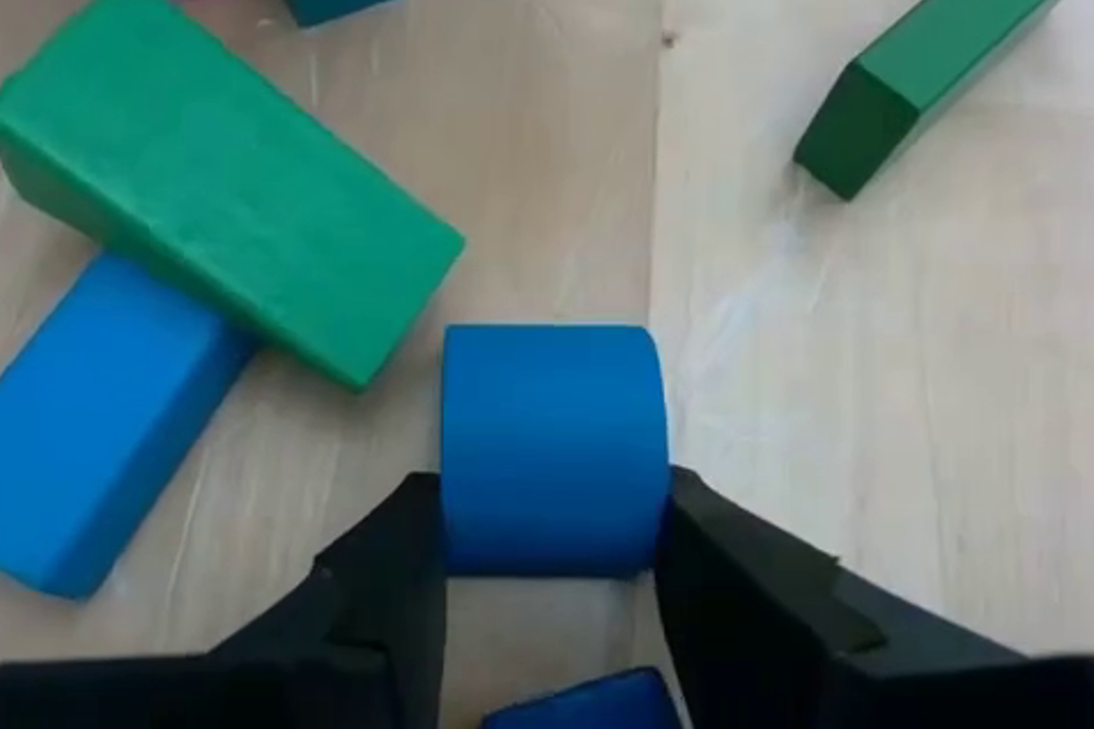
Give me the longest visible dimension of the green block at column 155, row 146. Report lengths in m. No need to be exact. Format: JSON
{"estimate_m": 0.06}
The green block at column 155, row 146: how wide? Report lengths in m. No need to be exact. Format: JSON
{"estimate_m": 0.03}
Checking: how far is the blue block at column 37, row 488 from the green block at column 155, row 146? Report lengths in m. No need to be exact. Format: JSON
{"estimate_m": 0.05}
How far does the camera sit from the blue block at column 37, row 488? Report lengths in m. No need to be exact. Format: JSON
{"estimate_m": 0.10}
